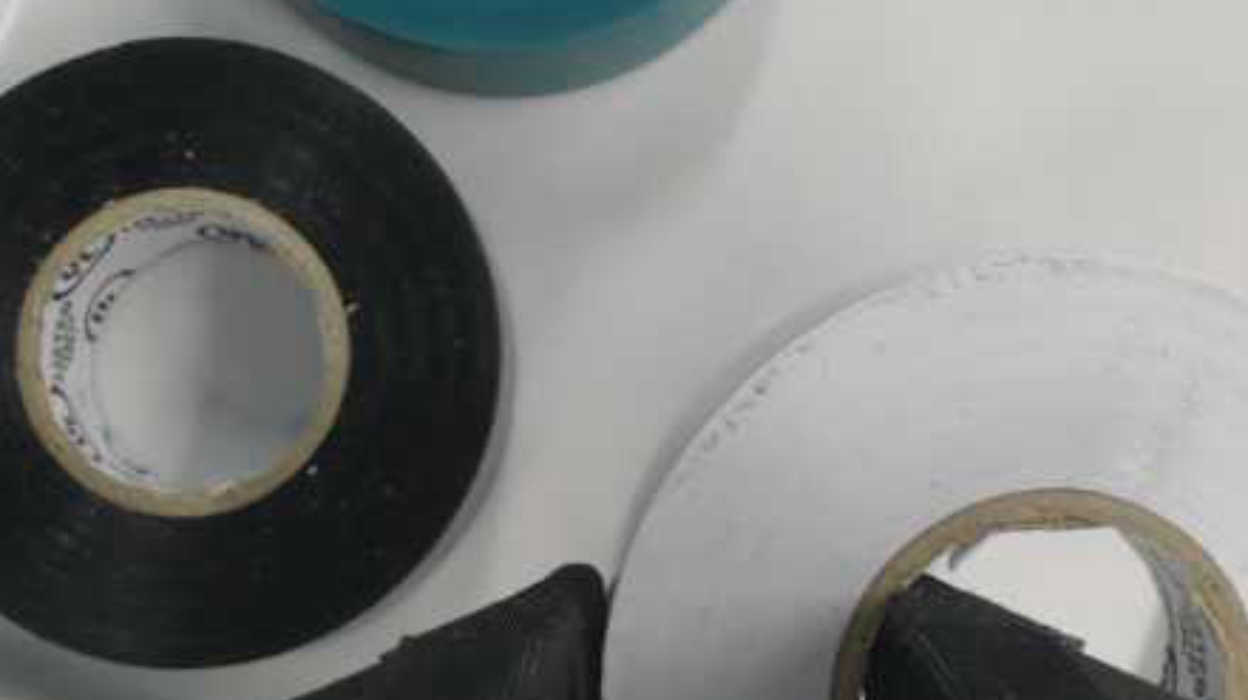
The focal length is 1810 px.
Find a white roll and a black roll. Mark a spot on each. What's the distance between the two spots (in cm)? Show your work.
White roll: pixel (1053, 392), depth: about 12.7 cm
Black roll: pixel (114, 568), depth: about 20.1 cm
Gap in the image plane: about 9.0 cm
Depth gap = 20.1 - 12.7 = 7.4 cm
Total distance = sqrt(gap in the image plane^2 + depth gap^2) = sqrt(9.0^2 + 7.4^2) = 11.7 cm
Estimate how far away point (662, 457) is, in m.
0.220
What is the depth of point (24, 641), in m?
0.217
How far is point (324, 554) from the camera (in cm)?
20.1
